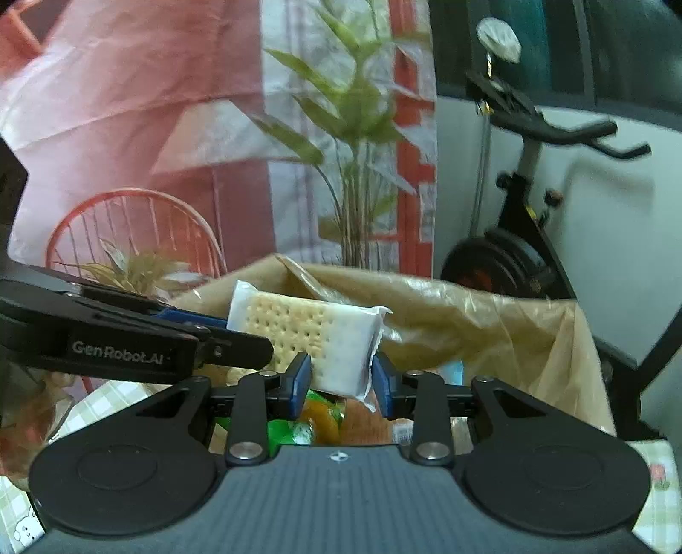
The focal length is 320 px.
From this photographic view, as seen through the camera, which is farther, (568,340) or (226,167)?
(226,167)

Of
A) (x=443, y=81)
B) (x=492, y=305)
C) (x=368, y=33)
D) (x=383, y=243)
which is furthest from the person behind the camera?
(x=443, y=81)

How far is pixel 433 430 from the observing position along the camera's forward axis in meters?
0.064

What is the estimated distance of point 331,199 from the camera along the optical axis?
0.646 meters

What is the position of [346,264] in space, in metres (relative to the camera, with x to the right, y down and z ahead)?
(0.014, -0.039, 0.719)

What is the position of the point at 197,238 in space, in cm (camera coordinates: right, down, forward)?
(-27.7, -8.4, 57.4)

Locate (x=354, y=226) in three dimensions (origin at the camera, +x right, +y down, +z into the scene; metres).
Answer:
(0.031, -0.120, 0.689)

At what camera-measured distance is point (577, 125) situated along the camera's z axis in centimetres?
72.0

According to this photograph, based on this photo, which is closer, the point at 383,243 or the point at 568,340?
the point at 568,340

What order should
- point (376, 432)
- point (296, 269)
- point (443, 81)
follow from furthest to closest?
point (443, 81) > point (296, 269) > point (376, 432)

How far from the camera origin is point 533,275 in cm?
75.3

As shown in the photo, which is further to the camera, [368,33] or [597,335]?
[597,335]

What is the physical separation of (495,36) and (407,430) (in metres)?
1.363

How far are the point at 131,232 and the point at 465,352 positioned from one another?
1.931ft

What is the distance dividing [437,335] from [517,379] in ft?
0.278

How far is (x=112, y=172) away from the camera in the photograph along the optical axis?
0.447 m

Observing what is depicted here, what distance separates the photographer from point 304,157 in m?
0.589

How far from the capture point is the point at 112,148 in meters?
0.430

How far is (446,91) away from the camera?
1.020 m

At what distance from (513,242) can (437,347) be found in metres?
0.685

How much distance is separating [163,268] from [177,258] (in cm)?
3.7

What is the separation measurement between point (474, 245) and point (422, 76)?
21.44 inches

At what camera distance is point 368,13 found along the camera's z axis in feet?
1.615
